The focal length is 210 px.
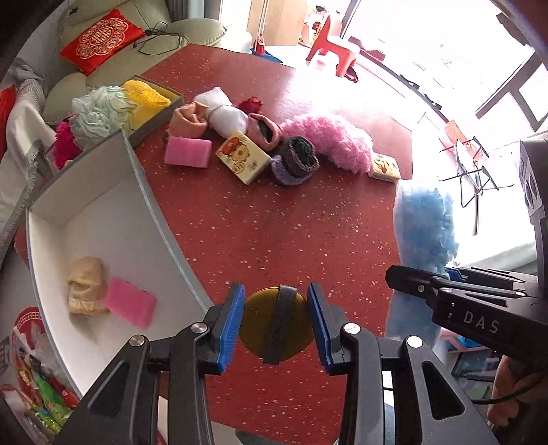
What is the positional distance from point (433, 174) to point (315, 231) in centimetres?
167.8

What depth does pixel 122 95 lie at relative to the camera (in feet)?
0.74

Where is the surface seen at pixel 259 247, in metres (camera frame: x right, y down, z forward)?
(-0.022, 0.019, 0.287)

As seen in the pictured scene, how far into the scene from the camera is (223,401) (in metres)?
0.21

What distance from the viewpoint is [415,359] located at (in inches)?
2.12

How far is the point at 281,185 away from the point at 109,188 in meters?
0.29

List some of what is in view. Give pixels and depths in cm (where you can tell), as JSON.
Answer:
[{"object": "pink sponge", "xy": [130, 306], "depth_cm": 21.9}, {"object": "worktop", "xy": [274, 223], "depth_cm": 30.2}, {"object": "round olive puff", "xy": [276, 324], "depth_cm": 11.2}, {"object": "beige cloth roll", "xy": [85, 284]}]

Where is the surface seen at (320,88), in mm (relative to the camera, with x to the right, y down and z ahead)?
(115, -373, 441)

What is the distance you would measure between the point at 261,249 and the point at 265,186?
9.9cm

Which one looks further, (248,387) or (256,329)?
(248,387)

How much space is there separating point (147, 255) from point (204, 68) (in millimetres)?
479

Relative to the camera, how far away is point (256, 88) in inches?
15.61

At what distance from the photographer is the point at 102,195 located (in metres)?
0.26

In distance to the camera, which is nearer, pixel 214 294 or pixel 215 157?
pixel 214 294

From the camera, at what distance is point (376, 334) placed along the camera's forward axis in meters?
0.28

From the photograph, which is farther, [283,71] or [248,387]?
[283,71]

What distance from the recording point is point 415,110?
1.55 m

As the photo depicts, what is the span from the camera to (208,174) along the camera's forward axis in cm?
30.8
